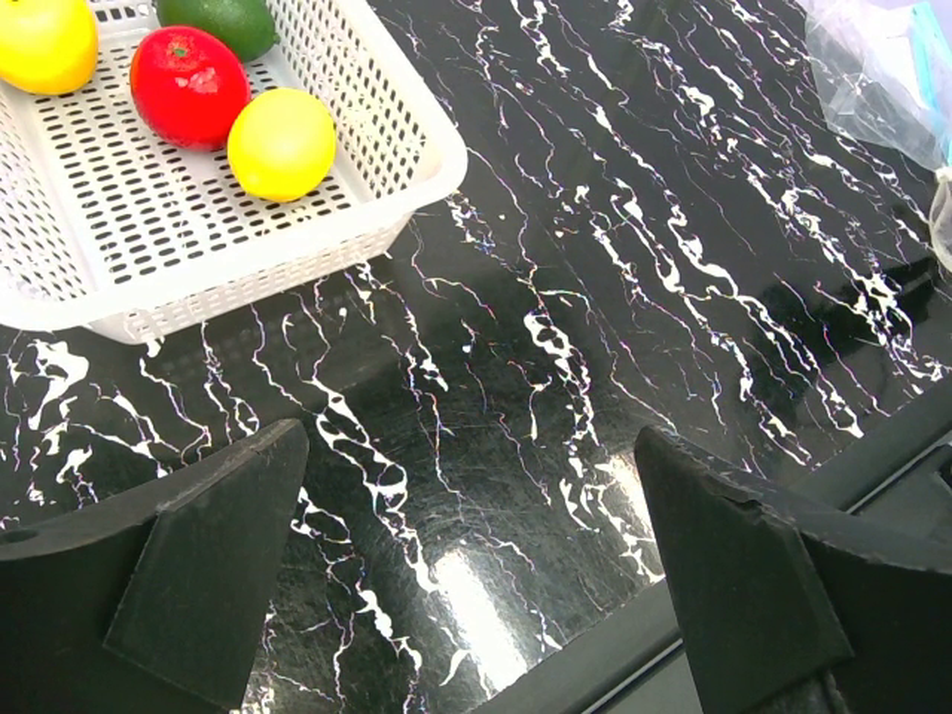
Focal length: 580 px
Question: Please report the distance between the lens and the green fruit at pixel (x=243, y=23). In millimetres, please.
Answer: 434 millimetres

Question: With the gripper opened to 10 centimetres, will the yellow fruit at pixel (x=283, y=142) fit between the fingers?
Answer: yes

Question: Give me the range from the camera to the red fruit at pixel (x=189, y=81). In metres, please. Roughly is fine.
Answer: 0.38 metres

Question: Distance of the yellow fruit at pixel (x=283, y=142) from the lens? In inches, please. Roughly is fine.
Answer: 15 inches

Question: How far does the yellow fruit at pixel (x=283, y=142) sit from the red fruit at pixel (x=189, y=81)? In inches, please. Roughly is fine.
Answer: 3 inches

